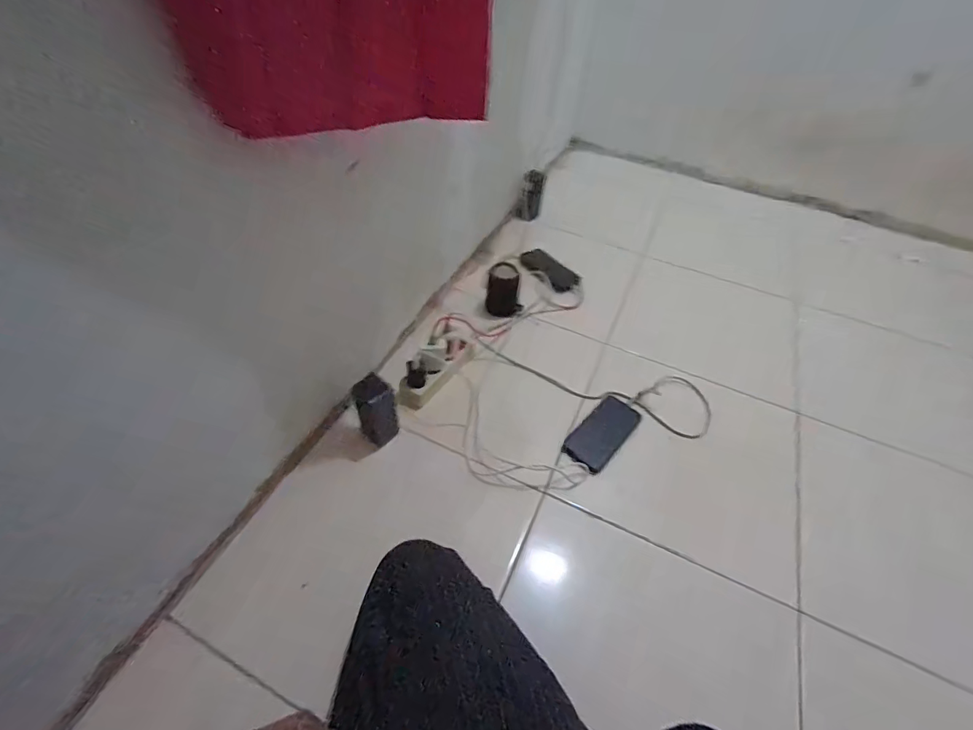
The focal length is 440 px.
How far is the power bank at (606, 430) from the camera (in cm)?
80.1
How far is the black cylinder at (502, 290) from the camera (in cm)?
96.4
